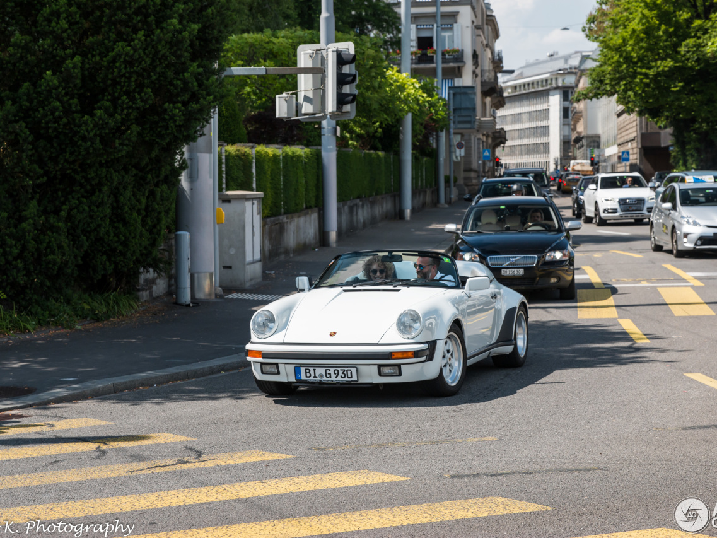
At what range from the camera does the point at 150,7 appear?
1197cm

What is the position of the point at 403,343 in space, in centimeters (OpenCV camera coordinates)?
(34, 56, 775)

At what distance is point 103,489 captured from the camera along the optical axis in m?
5.46

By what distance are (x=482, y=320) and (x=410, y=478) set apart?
11.7ft

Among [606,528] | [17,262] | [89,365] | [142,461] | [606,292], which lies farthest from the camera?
[606,292]

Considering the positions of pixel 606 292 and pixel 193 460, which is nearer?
pixel 193 460

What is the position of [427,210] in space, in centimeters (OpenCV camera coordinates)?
(318, -266, 4702)

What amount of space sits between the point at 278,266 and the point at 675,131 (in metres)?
42.2

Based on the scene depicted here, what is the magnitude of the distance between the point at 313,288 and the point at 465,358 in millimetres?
1508

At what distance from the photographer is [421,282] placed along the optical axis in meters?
8.74

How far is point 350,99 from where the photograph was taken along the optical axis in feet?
44.5

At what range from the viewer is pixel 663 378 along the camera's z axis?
886 cm

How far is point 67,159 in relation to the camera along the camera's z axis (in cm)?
1186

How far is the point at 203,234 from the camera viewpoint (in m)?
15.1

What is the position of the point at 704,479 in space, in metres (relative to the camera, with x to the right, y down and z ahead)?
(1.82, 1.11, 5.39)

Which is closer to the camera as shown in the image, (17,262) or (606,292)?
(17,262)

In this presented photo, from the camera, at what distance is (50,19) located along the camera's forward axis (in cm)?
1164

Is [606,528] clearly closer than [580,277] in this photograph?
Yes

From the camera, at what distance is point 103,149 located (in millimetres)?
12092

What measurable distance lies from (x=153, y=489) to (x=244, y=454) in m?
0.92

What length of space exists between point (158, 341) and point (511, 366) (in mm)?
4014

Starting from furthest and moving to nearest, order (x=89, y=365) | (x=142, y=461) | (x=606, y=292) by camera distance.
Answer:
(x=606, y=292)
(x=89, y=365)
(x=142, y=461)

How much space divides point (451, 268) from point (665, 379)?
2071mm
